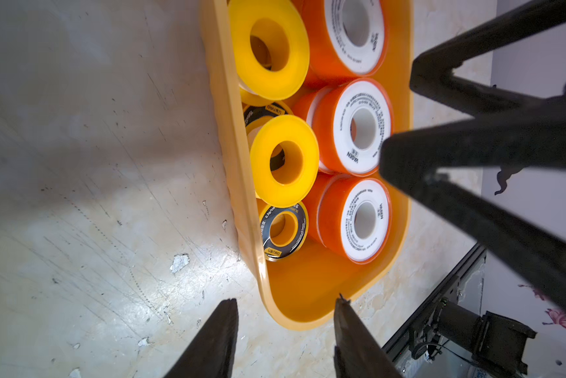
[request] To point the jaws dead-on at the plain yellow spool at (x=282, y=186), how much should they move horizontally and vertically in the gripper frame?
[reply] 0.1 centimetres right, 2.5 centimetres up
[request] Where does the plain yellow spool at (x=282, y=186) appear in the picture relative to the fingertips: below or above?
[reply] Above
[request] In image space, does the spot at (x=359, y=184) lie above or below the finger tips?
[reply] Above
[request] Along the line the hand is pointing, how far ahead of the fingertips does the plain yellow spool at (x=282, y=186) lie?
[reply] About 6.6 centimetres
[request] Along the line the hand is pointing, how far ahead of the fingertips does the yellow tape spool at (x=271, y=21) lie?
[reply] About 9.3 centimetres
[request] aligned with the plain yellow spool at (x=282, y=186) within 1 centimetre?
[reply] No
